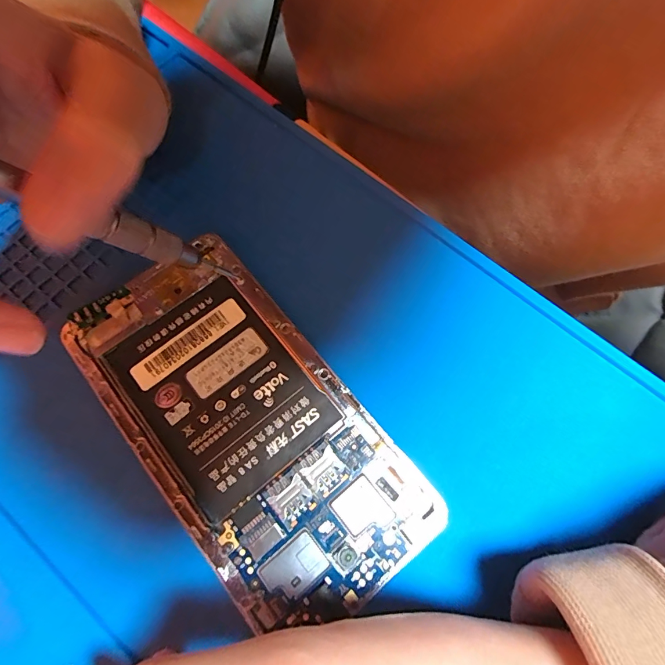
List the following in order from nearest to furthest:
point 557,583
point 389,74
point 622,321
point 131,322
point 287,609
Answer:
point 557,583
point 287,609
point 131,322
point 389,74
point 622,321

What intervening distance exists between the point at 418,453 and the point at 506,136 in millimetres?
207

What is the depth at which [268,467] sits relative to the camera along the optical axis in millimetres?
138

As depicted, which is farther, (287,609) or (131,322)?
(131,322)

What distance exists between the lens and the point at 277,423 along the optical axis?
0.142 metres

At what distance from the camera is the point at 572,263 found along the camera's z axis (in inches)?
8.91

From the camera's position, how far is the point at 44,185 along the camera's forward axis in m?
0.087

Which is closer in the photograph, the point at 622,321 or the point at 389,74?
the point at 389,74

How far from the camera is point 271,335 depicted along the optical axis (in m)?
0.152

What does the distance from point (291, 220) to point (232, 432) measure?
0.095 meters

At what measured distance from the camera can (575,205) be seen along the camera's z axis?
209 mm

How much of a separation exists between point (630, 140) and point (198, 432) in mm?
225

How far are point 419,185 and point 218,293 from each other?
9.56 inches

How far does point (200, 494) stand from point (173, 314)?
0.218ft

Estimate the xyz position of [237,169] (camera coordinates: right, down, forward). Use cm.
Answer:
(-4.3, -7.3, 17.8)

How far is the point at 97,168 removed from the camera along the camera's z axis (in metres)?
0.092

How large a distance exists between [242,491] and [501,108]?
24.9 cm

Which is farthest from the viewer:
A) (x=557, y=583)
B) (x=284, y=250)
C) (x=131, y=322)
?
(x=284, y=250)

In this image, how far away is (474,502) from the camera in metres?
0.141

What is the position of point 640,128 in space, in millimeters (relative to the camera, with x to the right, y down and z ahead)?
(137, -91, 178)

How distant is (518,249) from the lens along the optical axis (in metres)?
0.257

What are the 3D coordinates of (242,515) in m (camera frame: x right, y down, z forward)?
(-0.029, 0.060, 0.131)

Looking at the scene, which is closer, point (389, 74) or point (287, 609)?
point (287, 609)
